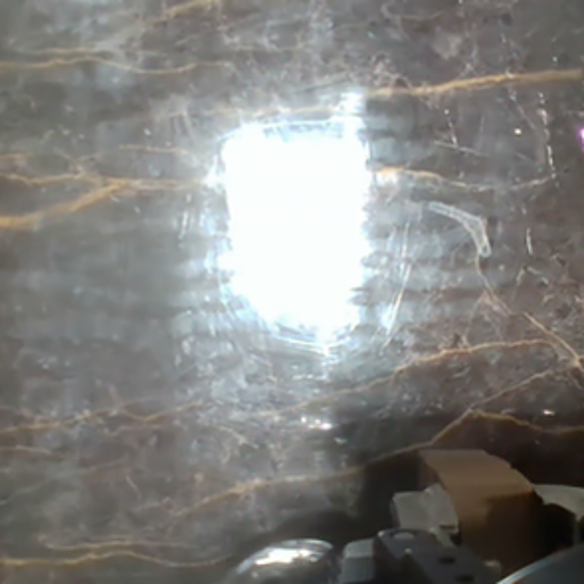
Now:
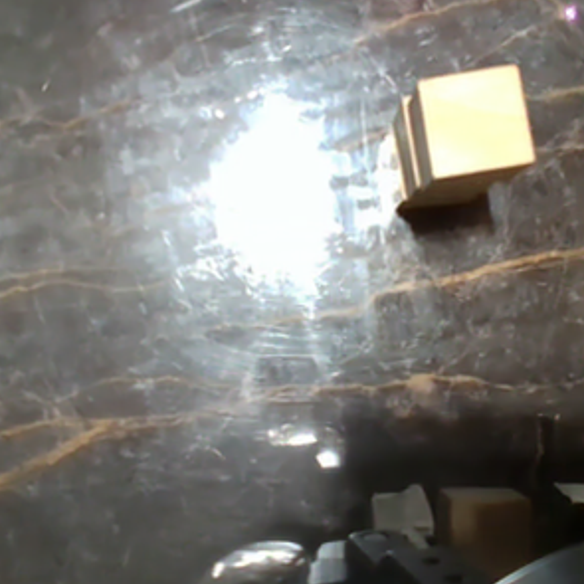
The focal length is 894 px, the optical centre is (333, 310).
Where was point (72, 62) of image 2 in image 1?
[156, 366]
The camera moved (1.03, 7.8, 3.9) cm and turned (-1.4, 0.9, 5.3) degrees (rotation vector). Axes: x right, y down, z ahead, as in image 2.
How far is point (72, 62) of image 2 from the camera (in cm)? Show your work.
Match in image 1: (156, 366)
Lens distortion: small
With the camera's turn undone = (156, 366) rotated by (1.4, -0.9, -5.3) degrees = (147, 361)
Disparity in y = 361 - 62 = 299 px
Pixels from centre = 361 - 310 = 51 px
Depth = (focal length * move down - pixels from centre * move ahead) / disparity = (894 * 7.8 - 51 * 3.9) / 299 = (6973.2 - 198.9) / 299 = 6774.3 / 299 = 22.7 cm
